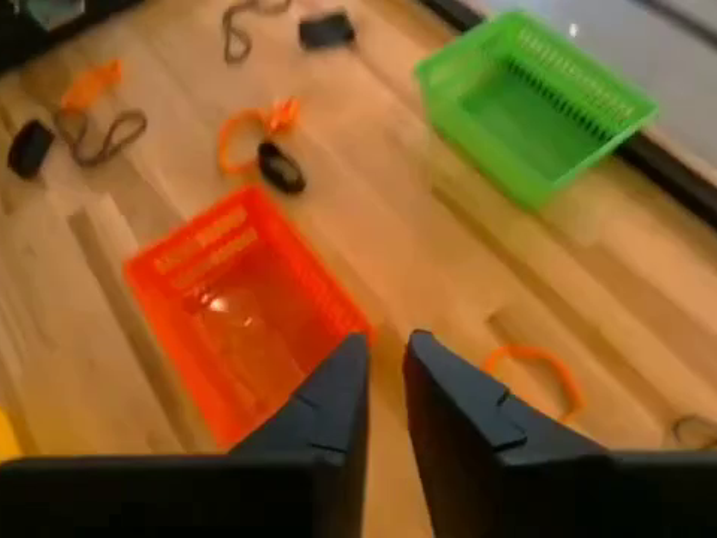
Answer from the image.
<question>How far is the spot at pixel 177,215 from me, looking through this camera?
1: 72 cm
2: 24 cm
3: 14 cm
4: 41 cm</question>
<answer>4</answer>
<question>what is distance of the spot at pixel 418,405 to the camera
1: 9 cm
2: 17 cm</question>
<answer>1</answer>
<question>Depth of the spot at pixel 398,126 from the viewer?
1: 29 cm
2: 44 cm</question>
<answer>2</answer>
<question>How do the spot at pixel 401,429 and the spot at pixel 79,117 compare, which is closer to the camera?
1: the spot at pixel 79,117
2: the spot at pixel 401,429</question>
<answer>2</answer>
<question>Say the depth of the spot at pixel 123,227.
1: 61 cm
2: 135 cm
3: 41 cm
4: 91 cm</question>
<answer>3</answer>
